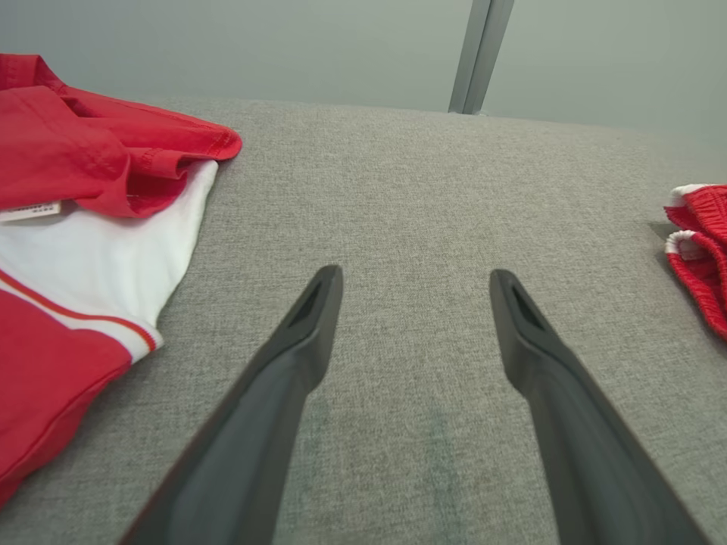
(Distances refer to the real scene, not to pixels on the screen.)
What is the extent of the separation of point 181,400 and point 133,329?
29mm

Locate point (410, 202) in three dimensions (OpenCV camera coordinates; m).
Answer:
(0.027, -0.040, 0.210)

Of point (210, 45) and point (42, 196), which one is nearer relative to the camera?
point (42, 196)

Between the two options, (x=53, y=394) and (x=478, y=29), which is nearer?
(x=53, y=394)

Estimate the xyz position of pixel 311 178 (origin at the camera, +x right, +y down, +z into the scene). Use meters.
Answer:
(-0.030, -0.055, 0.218)

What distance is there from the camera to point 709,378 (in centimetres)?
14.8

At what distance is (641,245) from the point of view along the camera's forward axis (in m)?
0.203

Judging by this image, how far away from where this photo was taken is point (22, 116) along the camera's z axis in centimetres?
19.6

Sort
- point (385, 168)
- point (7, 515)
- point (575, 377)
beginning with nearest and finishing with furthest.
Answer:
point (575, 377), point (7, 515), point (385, 168)

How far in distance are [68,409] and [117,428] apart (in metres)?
0.019

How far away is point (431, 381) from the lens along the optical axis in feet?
0.461

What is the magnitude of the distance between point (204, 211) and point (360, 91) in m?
0.421

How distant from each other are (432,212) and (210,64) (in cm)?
41.2

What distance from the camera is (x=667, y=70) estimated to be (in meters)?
0.569

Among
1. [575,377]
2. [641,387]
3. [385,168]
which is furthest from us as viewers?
[385,168]

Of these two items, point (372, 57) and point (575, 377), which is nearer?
point (575, 377)

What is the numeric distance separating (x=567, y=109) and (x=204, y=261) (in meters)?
0.686

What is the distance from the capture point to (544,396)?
0.237 feet

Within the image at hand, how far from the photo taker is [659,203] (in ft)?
0.782

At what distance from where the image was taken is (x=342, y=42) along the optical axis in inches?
18.88

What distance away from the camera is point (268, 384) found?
73 millimetres

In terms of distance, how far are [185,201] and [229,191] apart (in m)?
0.024

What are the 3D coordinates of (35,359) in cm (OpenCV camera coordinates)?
(-9.6, 2.6, 11.4)
